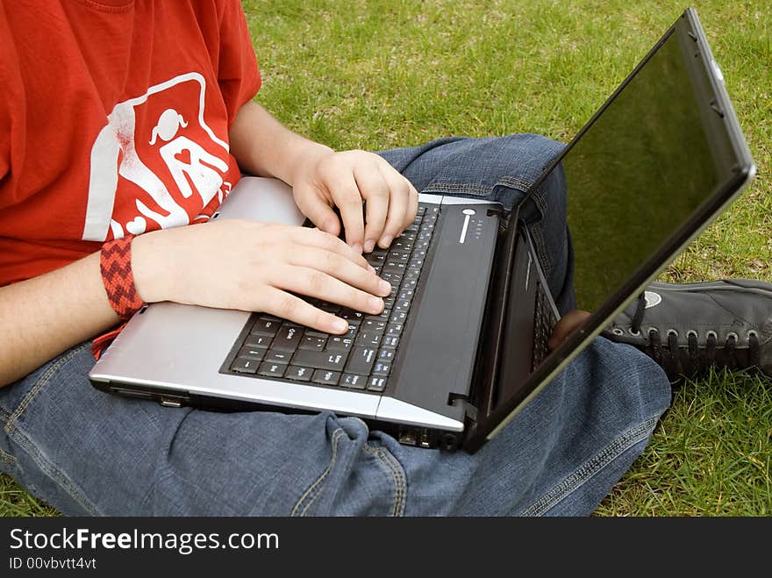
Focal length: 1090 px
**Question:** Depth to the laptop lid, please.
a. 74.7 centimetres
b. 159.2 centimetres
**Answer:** a

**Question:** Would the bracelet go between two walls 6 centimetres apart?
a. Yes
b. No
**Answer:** a

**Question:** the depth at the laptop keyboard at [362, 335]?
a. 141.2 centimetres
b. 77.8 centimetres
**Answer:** b

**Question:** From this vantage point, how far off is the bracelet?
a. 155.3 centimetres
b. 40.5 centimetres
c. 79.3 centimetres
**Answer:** c

